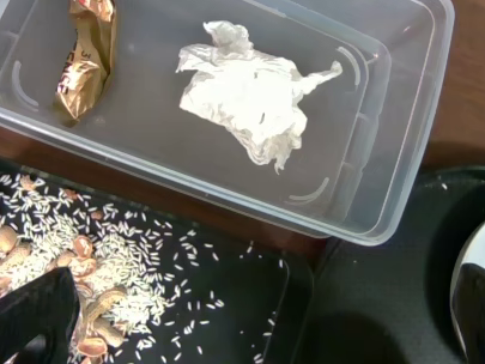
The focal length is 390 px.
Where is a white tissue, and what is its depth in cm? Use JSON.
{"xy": [248, 88], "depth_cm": 29.7}
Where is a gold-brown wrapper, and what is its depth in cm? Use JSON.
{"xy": [85, 77], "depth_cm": 29.0}
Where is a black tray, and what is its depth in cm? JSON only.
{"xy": [261, 280], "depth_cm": 32.7}
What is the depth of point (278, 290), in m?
0.329
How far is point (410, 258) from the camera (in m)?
0.354
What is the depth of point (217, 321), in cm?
31.7
